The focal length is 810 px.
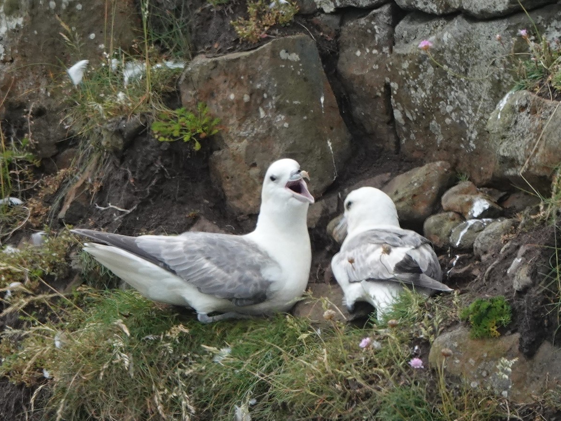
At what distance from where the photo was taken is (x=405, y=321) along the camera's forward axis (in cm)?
380

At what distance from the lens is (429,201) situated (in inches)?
193

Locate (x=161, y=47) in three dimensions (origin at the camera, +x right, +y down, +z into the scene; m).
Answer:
(-0.88, -1.22, 6.04)

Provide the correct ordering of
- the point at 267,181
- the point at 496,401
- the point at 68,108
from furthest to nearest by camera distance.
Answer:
the point at 68,108 > the point at 267,181 > the point at 496,401

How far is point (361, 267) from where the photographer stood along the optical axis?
4292 millimetres

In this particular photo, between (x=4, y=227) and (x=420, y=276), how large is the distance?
329 centimetres

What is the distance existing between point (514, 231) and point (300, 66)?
1.87m

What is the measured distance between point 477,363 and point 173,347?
1725 millimetres

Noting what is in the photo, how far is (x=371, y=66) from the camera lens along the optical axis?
5.27 meters

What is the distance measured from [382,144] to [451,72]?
106 centimetres

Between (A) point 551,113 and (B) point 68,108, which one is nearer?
(A) point 551,113

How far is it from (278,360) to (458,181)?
1.66 meters

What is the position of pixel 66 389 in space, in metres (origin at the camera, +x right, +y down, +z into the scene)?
(-1.14, 0.95, 4.32)

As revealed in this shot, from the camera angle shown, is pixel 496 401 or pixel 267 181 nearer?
pixel 496 401

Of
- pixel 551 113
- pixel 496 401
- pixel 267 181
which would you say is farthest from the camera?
pixel 267 181

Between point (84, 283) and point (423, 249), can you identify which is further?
point (84, 283)

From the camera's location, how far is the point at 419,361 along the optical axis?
11.5 ft

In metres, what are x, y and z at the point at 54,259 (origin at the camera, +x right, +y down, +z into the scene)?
(-1.50, 0.32, 5.38)

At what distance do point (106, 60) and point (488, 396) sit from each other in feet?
12.7

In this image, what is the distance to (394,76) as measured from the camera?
511 centimetres

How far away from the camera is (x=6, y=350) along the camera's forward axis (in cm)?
494

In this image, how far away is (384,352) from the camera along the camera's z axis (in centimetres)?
366

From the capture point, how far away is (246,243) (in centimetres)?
467
